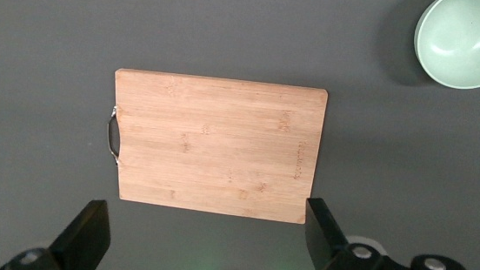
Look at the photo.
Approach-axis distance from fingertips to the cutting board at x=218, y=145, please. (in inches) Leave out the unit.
15.0
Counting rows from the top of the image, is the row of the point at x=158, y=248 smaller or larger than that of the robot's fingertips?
larger
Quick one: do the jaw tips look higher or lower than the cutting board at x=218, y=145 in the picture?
lower
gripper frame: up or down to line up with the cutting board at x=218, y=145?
down
